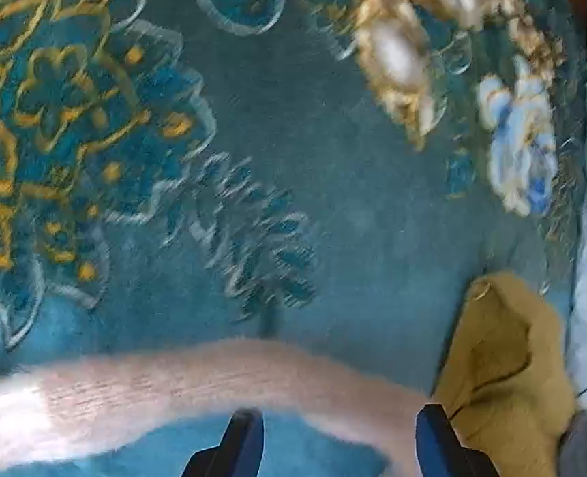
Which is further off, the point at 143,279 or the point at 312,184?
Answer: the point at 312,184
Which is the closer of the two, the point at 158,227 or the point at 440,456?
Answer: the point at 440,456
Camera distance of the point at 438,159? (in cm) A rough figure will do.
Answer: 30 cm
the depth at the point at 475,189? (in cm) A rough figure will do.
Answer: 34 cm
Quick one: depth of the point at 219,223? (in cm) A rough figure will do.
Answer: 20 cm
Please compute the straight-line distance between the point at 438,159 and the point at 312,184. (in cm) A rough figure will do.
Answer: 13 cm
